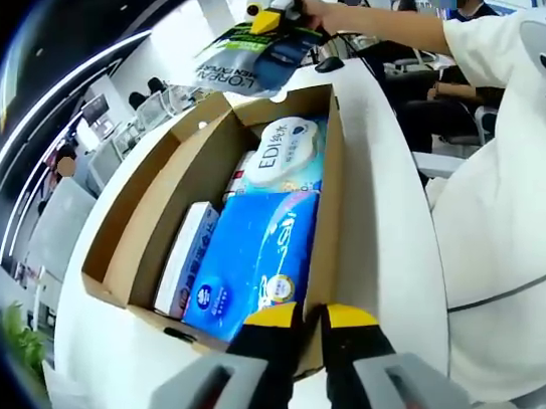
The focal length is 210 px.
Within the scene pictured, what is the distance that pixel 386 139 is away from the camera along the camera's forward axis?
0.881 ft

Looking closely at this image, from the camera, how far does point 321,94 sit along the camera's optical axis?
0.810 feet

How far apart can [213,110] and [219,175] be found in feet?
0.421

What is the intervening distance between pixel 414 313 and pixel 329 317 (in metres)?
0.109

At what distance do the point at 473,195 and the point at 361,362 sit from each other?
0.225 metres

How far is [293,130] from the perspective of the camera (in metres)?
0.239

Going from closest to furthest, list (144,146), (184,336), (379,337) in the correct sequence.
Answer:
1. (379,337)
2. (184,336)
3. (144,146)

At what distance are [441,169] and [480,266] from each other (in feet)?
0.814

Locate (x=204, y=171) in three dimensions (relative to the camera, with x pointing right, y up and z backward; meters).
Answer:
(-0.085, 0.041, -0.251)

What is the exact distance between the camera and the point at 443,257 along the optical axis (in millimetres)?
155

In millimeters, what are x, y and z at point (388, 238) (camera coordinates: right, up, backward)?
(113, -34, -185)

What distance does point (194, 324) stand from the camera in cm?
14.3

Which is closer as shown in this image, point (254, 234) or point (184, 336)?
point (184, 336)

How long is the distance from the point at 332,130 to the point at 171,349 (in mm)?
308

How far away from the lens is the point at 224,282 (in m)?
0.154

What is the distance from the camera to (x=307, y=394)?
12.3 centimetres

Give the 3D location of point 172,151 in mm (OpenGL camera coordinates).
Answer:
(-196, 102, -366)

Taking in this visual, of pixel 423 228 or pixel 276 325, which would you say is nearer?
pixel 276 325

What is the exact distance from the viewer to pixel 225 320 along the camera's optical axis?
13.4 cm

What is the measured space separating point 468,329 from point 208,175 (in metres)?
0.330

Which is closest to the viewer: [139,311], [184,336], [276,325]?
[276,325]

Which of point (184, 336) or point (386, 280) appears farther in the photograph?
point (386, 280)

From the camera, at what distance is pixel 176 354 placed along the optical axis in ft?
0.598
